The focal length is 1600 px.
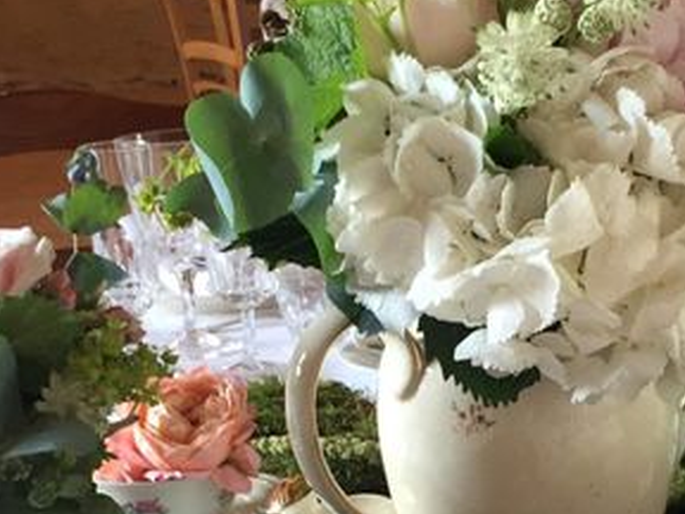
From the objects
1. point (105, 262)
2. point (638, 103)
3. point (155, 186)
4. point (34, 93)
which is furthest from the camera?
point (34, 93)

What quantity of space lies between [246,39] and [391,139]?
9.03 ft

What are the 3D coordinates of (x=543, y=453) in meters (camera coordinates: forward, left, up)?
(0.91, -0.12, -0.11)

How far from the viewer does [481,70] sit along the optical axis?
746 mm

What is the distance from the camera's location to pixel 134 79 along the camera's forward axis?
612 centimetres

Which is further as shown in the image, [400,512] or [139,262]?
[139,262]

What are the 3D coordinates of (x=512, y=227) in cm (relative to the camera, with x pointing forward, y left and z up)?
(73, -8, 1)

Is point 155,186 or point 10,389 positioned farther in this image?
point 155,186

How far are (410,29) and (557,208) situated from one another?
136 mm

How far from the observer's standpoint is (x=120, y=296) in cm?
154

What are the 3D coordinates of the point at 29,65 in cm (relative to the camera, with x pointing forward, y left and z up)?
(608, 116, 71)

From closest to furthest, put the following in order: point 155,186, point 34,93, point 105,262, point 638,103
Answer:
point 638,103
point 105,262
point 155,186
point 34,93

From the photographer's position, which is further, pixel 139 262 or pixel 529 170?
pixel 139 262

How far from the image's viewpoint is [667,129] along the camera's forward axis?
72 cm

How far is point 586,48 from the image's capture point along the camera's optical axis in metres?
0.78

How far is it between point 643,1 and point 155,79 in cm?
548

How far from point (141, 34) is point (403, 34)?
17.7 feet

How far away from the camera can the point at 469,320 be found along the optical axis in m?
0.74

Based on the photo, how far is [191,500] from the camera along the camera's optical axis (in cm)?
106

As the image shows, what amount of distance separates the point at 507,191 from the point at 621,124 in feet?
0.21

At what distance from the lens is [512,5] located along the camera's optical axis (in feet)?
2.62

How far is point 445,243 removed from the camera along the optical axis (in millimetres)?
731

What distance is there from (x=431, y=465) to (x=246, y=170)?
9.2 inches
